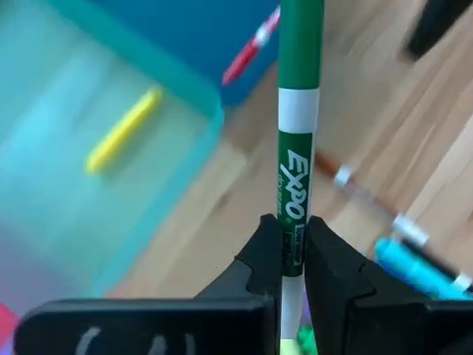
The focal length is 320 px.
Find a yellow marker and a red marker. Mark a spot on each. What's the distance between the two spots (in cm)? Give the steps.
Yellow marker: pixel (112, 143), depth ≈ 25.5 cm
Red marker: pixel (261, 37), depth ≈ 26.4 cm
Gap across the image ≈ 14.9 cm
Depth gap = 26.4 − 25.5 = 0.9 cm
Straight-line distance = √(gap across the image² + depth gap²) = √(14.9² + 0.9²) = 14.9 cm
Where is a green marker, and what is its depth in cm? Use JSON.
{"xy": [292, 157], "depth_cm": 8.6}
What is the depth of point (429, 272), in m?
0.239
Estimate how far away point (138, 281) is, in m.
0.255
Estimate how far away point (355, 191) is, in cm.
26.0
